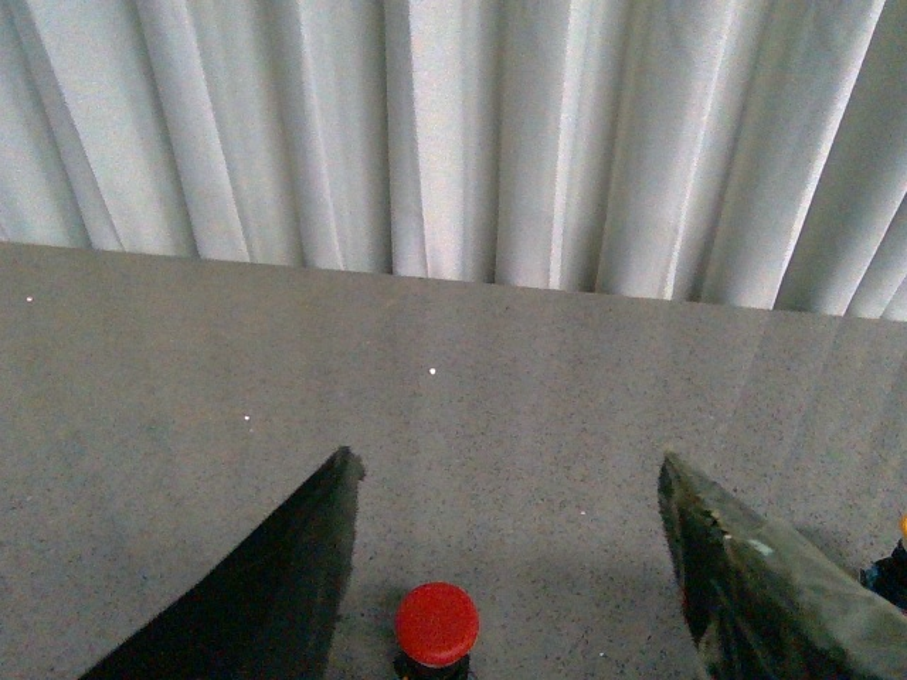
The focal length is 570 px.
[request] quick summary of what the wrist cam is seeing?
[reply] A speckled grey surface with a pale pleated curtain behind it, a dark object with a round red top at the bottom between two blurry gripper fingers, and part of a dark item with some orange at the right edge.
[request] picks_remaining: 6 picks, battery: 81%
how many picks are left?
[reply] 6 picks
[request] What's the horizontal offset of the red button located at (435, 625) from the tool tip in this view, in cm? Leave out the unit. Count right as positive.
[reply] -1.7
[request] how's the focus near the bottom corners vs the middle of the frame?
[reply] corners blurry, middle sharper
